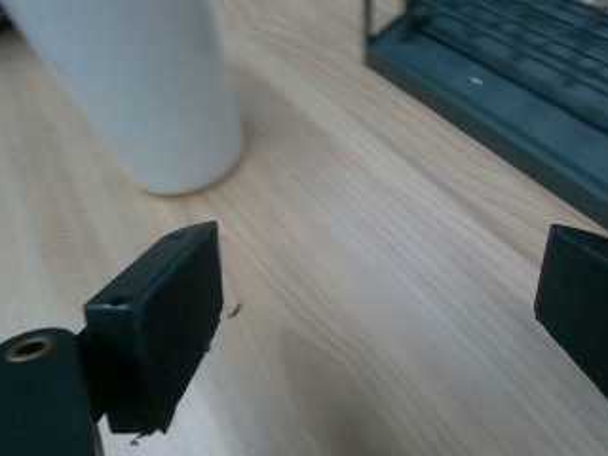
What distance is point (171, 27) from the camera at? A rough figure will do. 15 centimetres
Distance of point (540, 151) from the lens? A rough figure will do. 19 centimetres
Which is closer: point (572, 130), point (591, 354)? point (591, 354)
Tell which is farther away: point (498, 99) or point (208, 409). point (498, 99)
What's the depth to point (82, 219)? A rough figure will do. 22 centimetres
